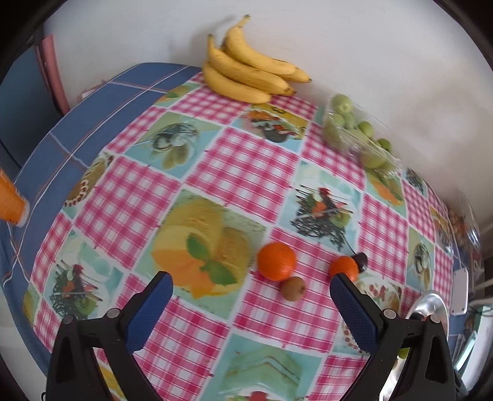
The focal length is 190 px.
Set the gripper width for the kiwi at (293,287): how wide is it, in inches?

1.1 inches

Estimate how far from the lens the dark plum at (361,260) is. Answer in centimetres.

20.0 centimetres

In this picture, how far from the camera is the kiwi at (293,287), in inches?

6.8 inches

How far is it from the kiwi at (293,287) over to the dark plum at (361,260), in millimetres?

100 millimetres

